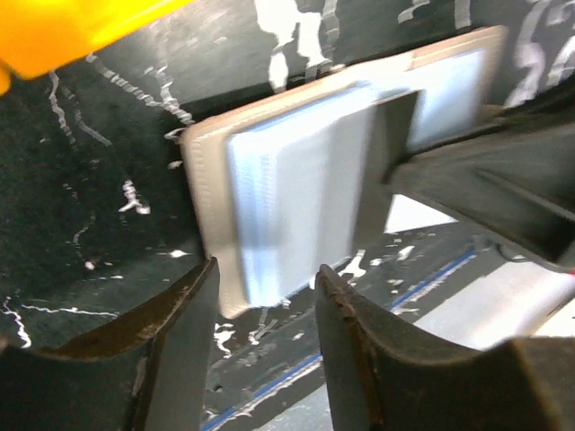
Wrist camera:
Prompt: Is the spot at [568, 289] less than 40 cm from the camera?
Response: no

Prompt: Is the spot at [418, 297] less than 15 cm from the camera?
Response: no

Prompt: Is the spot at [411, 127] less than 11 cm from the camera?
Response: no

Prompt: Is the spot at [57, 55] less than 10 cm from the camera?
Response: yes

Prompt: Is the spot at [295, 160] less than 20 cm from the camera?
Response: yes

Prompt: Is the spot at [184, 20] less than 20 cm from the camera?
Response: yes

Prompt: How far does the spot at [240, 133] lie from the point of view of this shot?
Response: about 13.2 cm

Prompt: How long would a straight line from the spot at [295, 160] to the spot at [57, 55] be?
Response: about 9.1 cm

